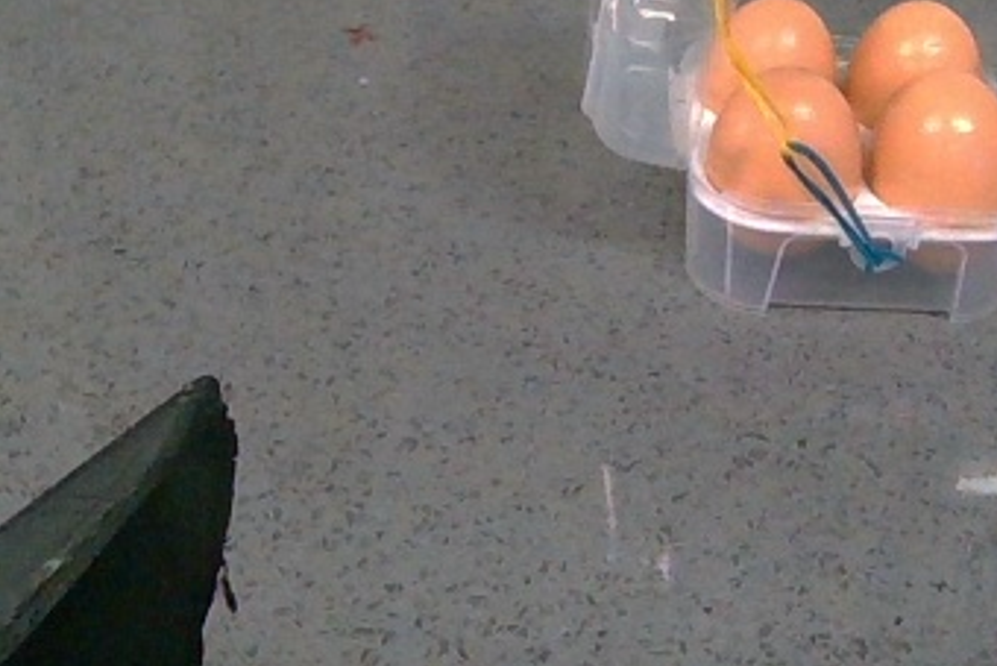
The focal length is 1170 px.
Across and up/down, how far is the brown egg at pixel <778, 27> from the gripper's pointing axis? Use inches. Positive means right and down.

+1.7, +2.6

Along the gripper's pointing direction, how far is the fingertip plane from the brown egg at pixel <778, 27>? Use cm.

24.4

